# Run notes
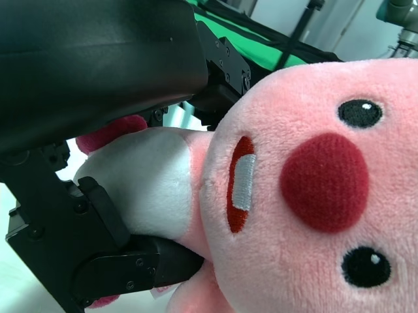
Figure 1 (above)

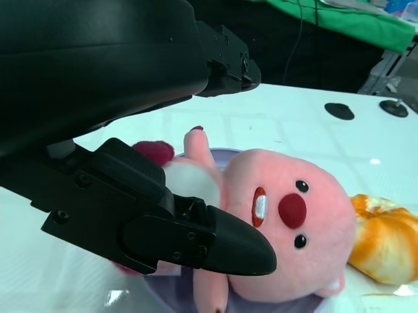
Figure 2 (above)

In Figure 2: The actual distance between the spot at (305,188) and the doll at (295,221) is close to 2.6 centimetres.
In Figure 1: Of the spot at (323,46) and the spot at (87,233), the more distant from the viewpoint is the spot at (323,46).
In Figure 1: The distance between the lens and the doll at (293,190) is 6.7 centimetres.
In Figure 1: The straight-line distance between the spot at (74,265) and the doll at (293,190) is 7.2 centimetres.
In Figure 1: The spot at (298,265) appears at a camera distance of 6.5 centimetres.
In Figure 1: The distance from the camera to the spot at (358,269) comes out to 6.1 centimetres.
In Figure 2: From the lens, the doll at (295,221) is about 17.2 centimetres away.
